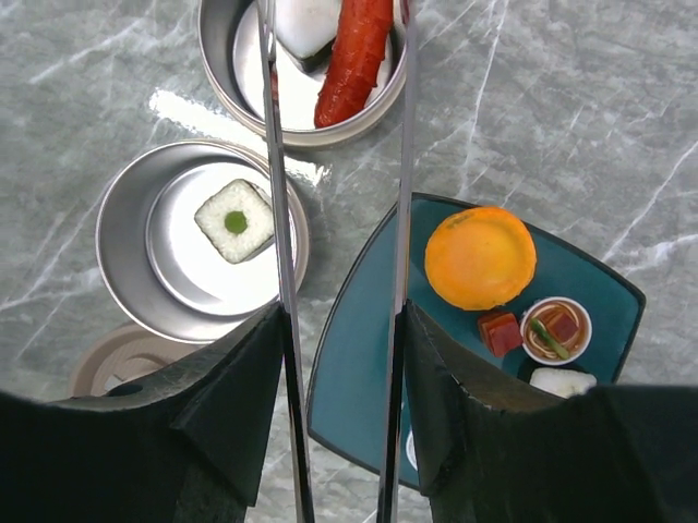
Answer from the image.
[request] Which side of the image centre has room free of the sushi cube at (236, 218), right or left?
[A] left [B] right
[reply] B
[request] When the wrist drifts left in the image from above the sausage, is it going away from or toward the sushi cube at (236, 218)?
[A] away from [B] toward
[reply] B
